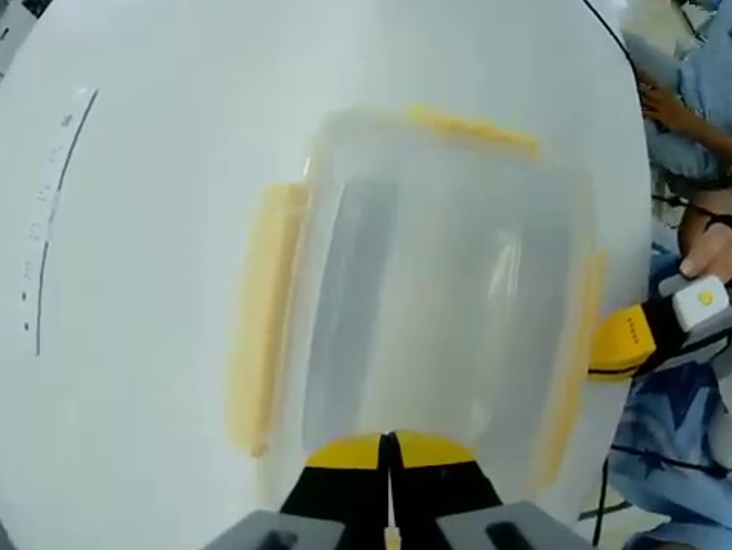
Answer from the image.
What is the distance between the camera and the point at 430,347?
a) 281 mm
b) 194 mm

b)

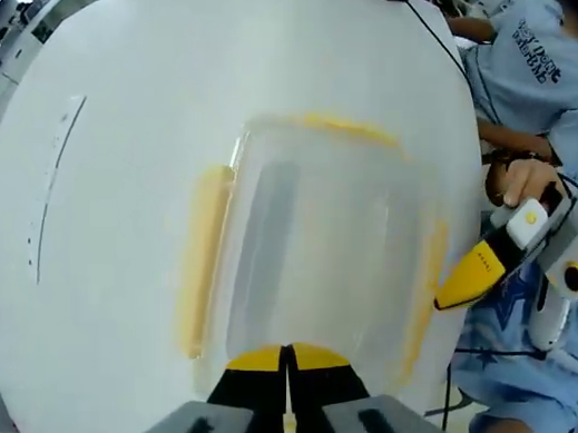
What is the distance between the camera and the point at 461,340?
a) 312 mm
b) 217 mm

b)

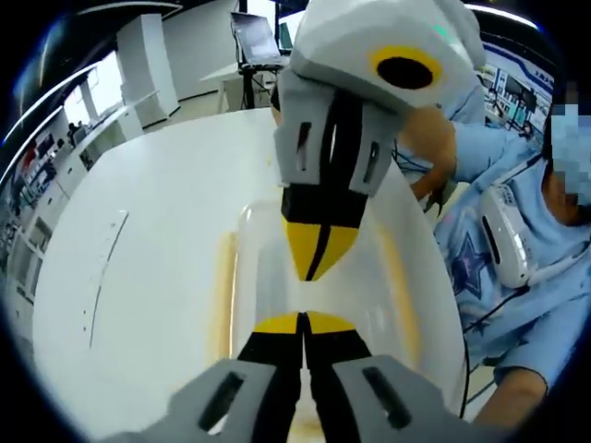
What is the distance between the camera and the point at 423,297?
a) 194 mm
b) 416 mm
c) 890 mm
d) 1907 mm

a)

